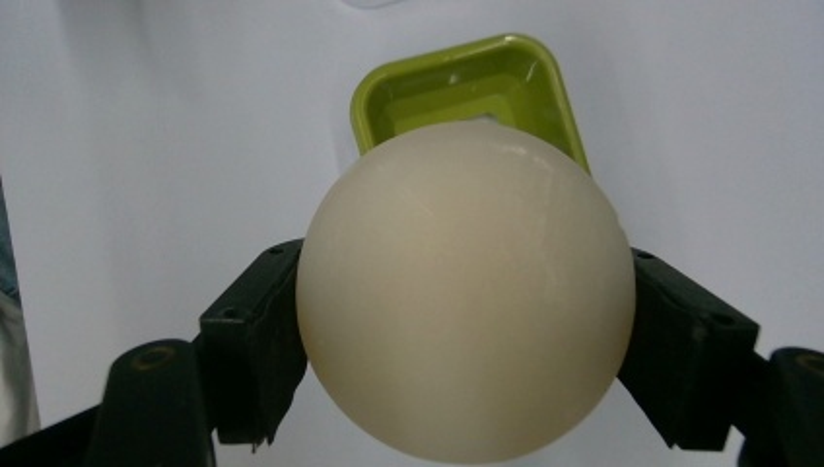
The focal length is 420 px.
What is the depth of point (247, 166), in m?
0.217
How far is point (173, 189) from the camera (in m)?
0.215
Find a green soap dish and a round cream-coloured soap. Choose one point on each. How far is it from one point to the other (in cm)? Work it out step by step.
Green soap dish: pixel (490, 78), depth: about 20.3 cm
Round cream-coloured soap: pixel (467, 279), depth: about 6.9 cm
Difference across the image: about 8.7 cm
Depth difference = 20.3 - 6.9 = 13.4 cm
Straight-line distance = sqrt(difference across the image^2 + depth difference^2) = sqrt(8.7^2 + 13.4^2) = 16.0 cm
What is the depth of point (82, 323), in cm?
20.9
